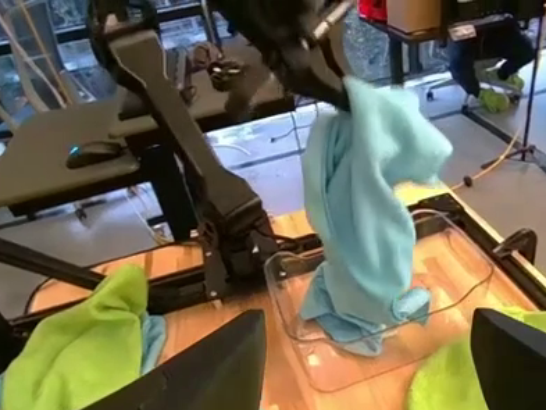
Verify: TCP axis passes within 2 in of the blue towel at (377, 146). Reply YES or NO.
YES.
